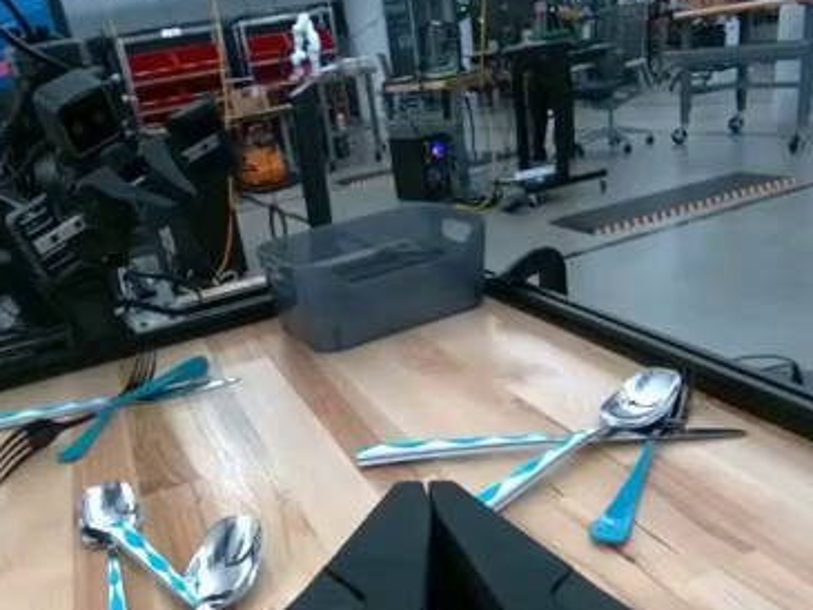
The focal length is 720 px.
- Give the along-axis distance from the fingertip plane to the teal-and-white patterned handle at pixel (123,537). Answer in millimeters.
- 249 millimeters
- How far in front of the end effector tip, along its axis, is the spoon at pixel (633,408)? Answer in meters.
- 0.313 meters
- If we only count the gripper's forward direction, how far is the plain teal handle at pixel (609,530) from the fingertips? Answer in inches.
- 8.3 inches
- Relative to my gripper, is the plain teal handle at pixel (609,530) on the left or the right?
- right
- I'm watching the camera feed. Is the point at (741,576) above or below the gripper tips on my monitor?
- below
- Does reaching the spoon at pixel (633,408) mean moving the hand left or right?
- right
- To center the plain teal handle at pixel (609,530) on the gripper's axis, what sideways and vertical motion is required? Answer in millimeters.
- right 110 millimeters, then down 135 millimeters
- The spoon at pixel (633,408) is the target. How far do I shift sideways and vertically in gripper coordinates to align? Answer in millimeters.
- right 155 millimeters, then down 112 millimeters
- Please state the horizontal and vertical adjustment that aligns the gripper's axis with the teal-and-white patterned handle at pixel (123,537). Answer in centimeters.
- left 14.3 centimeters, then down 16.4 centimeters
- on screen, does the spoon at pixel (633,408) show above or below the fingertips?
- above
